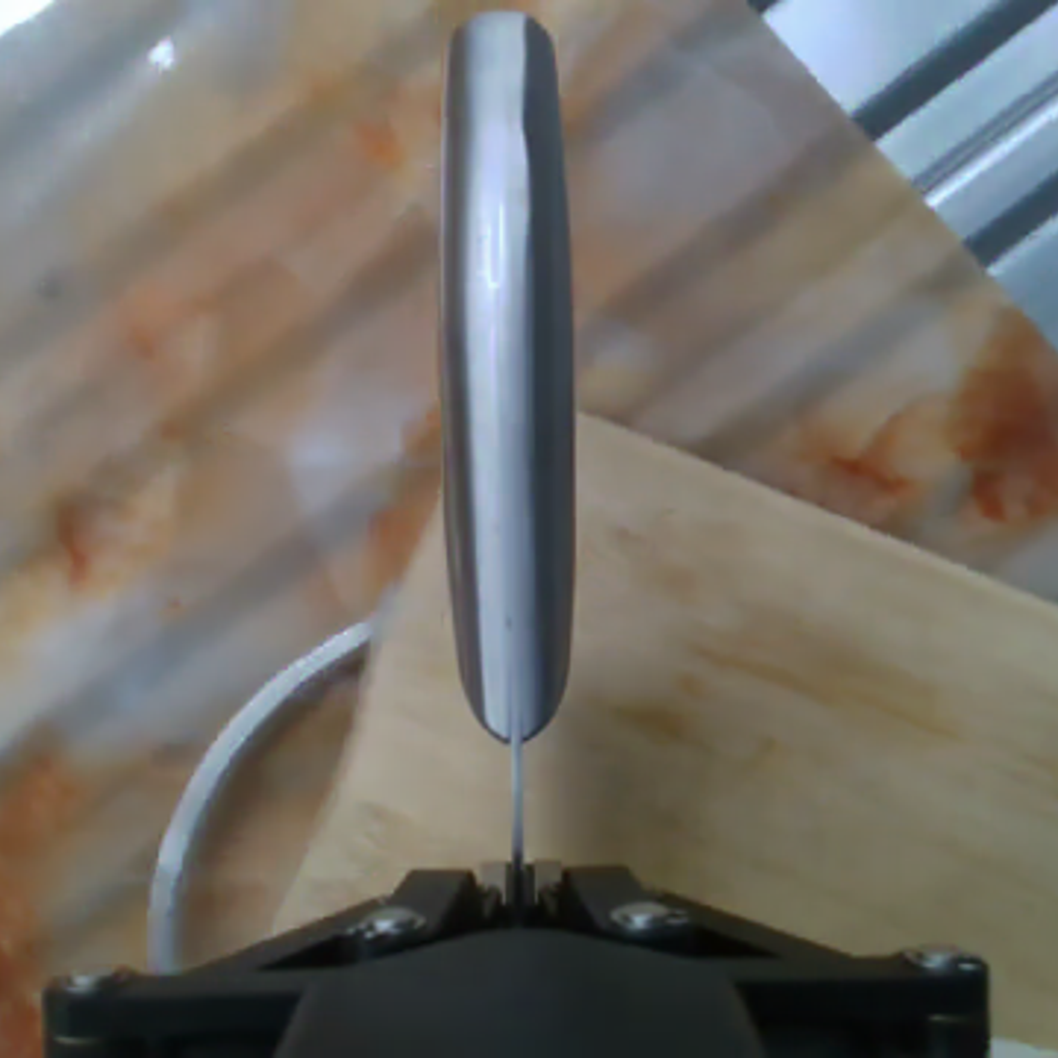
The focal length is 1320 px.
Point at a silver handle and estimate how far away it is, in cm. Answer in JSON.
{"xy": [506, 180], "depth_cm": 15.1}
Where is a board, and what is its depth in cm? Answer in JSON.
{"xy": [871, 750], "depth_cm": 29.3}
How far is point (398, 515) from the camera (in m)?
0.309
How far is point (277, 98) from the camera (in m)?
0.308
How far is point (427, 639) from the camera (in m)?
0.292
